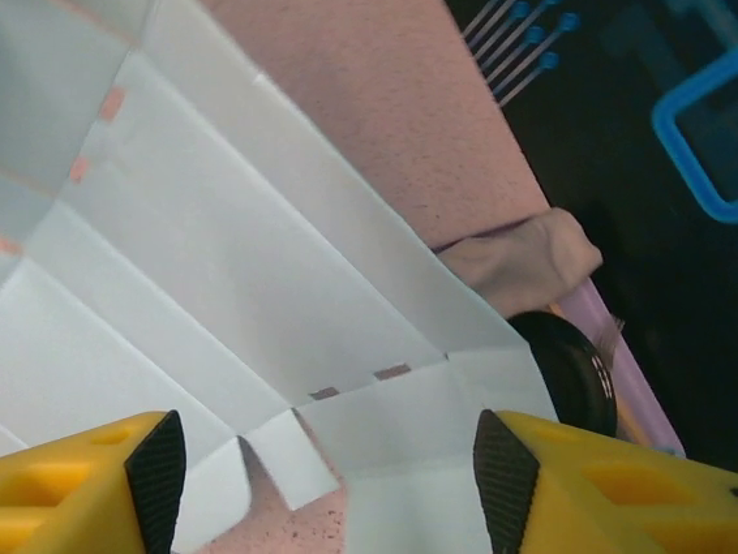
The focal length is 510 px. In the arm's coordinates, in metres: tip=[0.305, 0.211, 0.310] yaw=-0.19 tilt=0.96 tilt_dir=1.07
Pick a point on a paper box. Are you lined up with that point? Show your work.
Paper box: at (185, 254)
Going straight down, the gripper lands at: (152, 469)
Offset right in the picture: about -0.016 m (measured in the arm's xy plane; from this camera angle, the point appears right of the landing spot)
Offset up in the picture: about 0.080 m
Picture right, in the arm's axes = (cos(yaw), sin(yaw)) = (cos(-0.19), sin(-0.19)) = (0.982, -0.189)
Picture up, in the arm's axes = (-sin(yaw), cos(yaw)) = (0.189, 0.982)
Move = offset right * picture right + offset up * picture up = -0.016 * (0.982, -0.189) + 0.080 * (0.189, 0.982) = (-0.001, 0.082) m
Target = tip + move = (0.305, 0.211) + (-0.001, 0.082) = (0.304, 0.293) m
Length of the move = sqrt((-0.001)^2 + 0.082^2) = 0.082 m
Lined up (within 0.02 m)? 0.082 >= 0.02, so no
